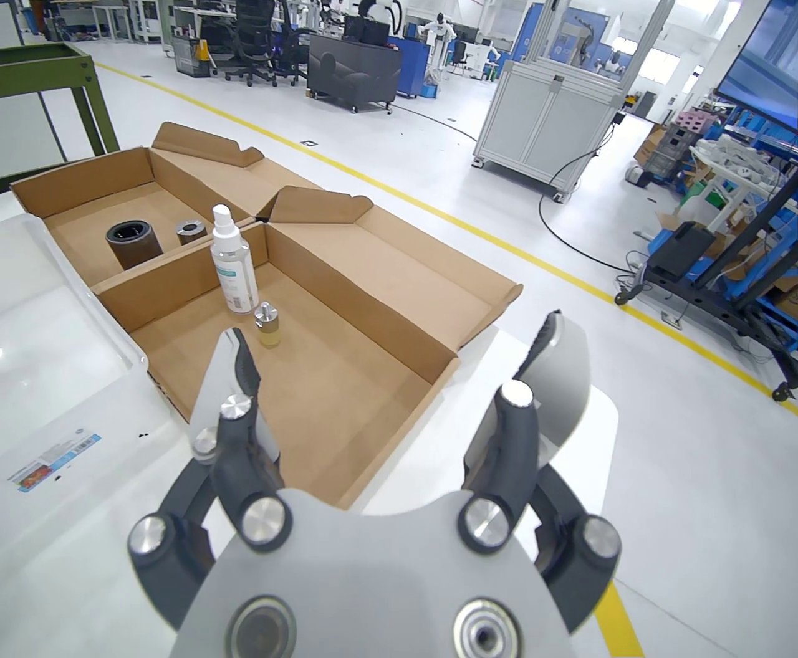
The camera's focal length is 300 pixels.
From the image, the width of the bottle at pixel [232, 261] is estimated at 0.040 m.
